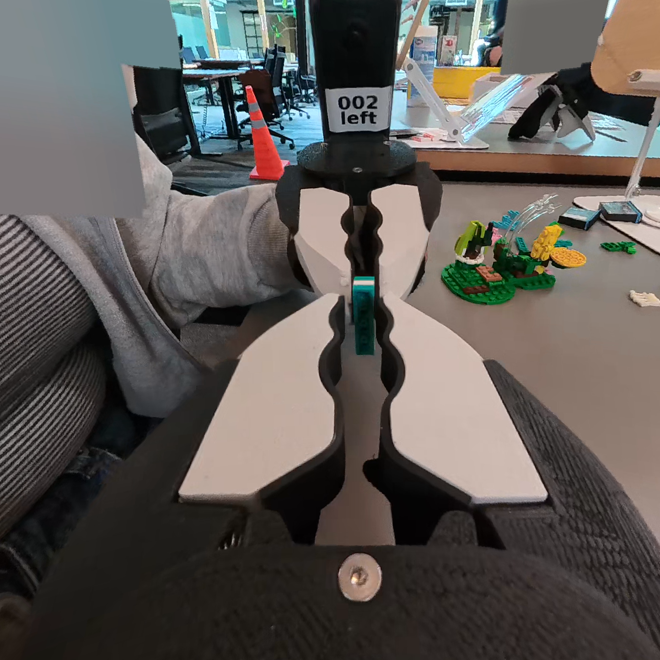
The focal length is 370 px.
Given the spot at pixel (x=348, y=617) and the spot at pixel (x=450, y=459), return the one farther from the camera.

the spot at pixel (x=450, y=459)

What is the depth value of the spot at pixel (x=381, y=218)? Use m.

0.179 meters

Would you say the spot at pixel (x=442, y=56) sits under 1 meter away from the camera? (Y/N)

N

